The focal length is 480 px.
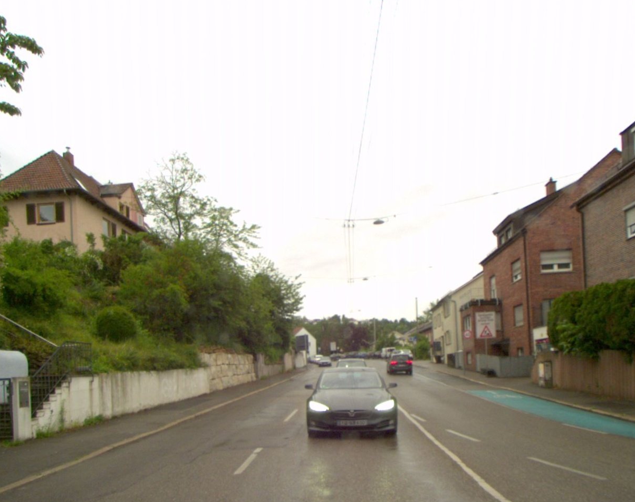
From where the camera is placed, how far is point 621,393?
50.4 feet

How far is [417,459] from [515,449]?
2.13m

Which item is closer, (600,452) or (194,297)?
(600,452)

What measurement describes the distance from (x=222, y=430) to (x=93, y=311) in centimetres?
1159

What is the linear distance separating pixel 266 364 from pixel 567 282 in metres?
22.6

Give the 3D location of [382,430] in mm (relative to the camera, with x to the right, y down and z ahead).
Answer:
(1341, 3665, 9445)

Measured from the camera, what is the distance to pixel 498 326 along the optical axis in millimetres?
33957

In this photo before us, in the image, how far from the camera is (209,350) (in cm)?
2665

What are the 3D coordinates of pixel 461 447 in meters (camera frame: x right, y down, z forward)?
(2.74, 3.68, 8.59)

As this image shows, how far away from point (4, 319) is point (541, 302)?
26.7 m

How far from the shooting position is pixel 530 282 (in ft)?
95.5

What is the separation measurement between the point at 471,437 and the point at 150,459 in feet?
21.9

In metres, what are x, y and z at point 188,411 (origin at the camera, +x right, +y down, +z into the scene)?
(-4.81, 5.80, 16.77)

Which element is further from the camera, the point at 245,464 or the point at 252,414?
the point at 252,414

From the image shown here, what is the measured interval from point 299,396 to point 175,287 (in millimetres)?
7334

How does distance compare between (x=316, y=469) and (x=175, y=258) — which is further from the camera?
(x=175, y=258)

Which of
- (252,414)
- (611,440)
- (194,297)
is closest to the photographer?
(611,440)

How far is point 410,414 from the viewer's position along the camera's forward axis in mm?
13773

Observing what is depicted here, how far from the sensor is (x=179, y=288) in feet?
67.8

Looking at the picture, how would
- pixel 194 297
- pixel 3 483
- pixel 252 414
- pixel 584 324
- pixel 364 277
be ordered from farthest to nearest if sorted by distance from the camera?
pixel 364 277, pixel 194 297, pixel 584 324, pixel 252 414, pixel 3 483

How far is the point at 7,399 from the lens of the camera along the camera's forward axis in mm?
11190

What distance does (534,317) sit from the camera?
28341mm

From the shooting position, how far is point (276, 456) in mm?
8099
